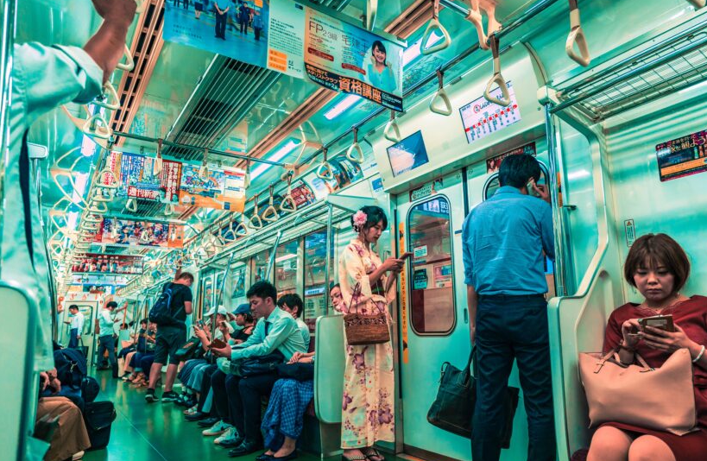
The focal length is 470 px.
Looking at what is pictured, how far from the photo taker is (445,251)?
4220 mm

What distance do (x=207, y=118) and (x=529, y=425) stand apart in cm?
478

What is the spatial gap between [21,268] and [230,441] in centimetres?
402

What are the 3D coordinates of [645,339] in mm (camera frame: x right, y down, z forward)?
(1310, 490, 2004)

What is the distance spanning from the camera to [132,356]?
11917 millimetres

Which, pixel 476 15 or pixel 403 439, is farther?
pixel 403 439

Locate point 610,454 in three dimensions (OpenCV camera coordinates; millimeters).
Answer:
(1028, 894, 1789)

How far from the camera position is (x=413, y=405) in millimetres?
4254

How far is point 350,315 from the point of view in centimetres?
392

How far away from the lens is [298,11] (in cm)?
327

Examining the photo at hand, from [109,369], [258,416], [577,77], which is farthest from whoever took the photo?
[109,369]

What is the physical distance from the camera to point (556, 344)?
233 centimetres

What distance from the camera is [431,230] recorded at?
14.4 feet

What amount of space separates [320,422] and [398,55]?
10.4 ft

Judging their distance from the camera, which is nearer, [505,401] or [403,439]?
[505,401]

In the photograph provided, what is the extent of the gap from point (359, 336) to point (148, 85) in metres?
3.54

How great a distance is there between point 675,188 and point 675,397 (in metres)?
1.42

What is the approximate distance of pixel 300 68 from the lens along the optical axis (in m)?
3.10

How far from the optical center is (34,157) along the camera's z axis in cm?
272

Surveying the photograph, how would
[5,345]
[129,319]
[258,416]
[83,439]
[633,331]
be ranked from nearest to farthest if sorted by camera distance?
[5,345] → [633,331] → [83,439] → [258,416] → [129,319]

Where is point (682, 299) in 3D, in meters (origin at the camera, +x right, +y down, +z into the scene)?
(1.65, 0.35, 2.23)

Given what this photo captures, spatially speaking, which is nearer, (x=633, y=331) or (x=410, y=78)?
(x=633, y=331)

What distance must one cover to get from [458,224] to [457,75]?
4.69 ft
